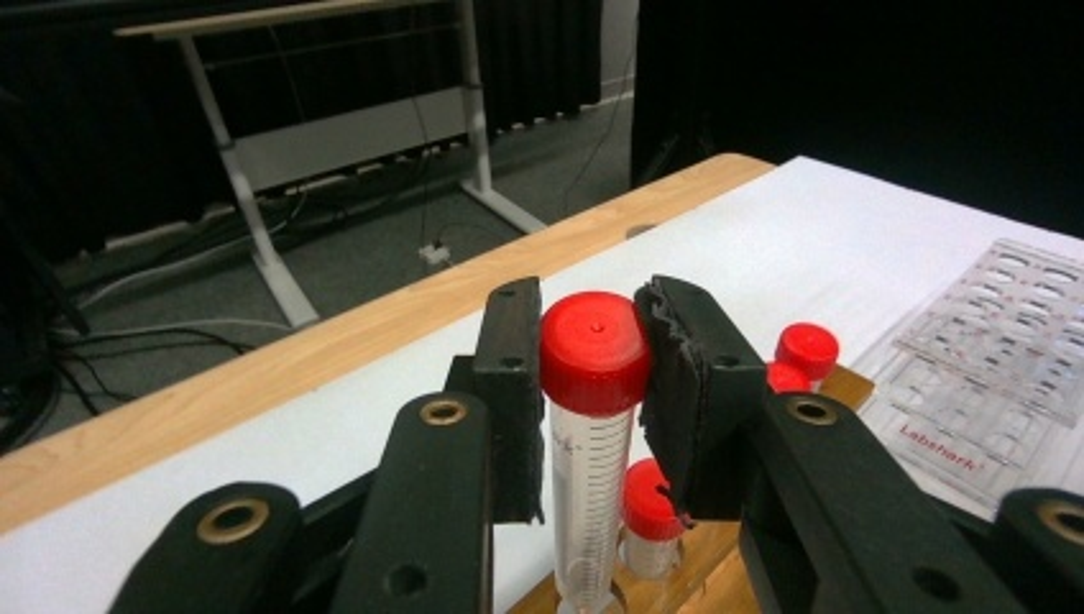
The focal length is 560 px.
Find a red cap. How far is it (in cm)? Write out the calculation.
Location: (596, 356)
Opposite edges: (594, 292), (594, 415)
Apparent size = 415 - 292 = 123 px
Actual size: about 2.1 cm
Distance from the camera = focal length * actual size / apparent size = 560 * 2.1 / 123 = 9.6 cm
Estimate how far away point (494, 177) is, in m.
2.119
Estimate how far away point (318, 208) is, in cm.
198.2
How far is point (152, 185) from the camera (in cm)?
176.0
